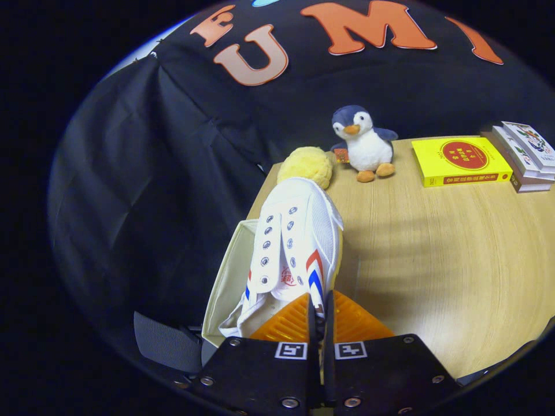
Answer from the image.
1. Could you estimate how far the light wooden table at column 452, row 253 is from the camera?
22.8 centimetres
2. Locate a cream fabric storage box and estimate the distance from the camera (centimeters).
column 228, row 283, 31.5 centimetres
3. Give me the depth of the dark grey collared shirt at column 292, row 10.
no dark grey collared shirt in view
